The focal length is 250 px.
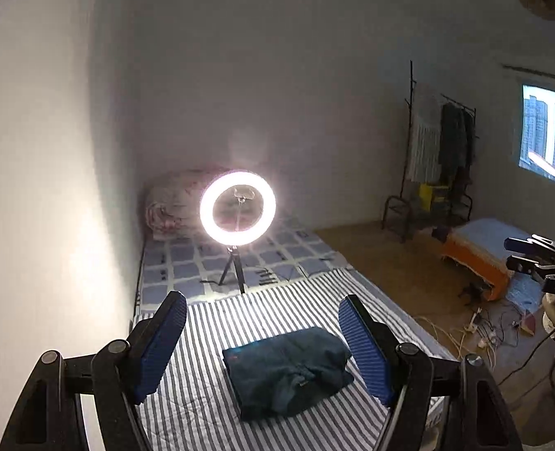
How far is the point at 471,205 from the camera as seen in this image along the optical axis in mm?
2550

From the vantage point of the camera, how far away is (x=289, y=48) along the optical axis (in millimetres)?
1446

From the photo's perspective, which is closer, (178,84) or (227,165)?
(178,84)

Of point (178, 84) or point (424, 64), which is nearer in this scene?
point (178, 84)

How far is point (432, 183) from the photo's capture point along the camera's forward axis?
2248 mm

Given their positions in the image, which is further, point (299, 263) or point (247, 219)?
point (299, 263)

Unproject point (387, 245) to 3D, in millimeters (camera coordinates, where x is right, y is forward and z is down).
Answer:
(1020, 2151, 180)

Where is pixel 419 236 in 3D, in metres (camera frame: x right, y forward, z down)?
(1.385, 2.151, 0.095)

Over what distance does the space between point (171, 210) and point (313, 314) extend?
930 mm

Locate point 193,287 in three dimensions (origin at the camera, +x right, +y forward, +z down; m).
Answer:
(-0.355, 0.995, 0.263)

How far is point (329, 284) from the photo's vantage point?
3.498 ft

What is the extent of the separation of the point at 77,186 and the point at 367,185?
2.151 m

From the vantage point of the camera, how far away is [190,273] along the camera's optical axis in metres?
1.087

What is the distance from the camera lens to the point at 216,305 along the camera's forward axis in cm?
90.2

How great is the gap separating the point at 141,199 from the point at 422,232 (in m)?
2.375

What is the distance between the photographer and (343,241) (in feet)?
7.151

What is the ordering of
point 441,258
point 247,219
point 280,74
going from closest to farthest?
point 247,219
point 280,74
point 441,258

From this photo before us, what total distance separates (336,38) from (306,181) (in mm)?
1212

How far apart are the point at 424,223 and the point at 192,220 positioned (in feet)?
7.194

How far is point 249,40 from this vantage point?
1331 mm

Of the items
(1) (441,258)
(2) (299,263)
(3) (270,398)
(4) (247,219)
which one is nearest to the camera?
(3) (270,398)

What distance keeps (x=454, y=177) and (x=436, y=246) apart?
2.838ft

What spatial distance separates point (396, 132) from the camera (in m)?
2.002
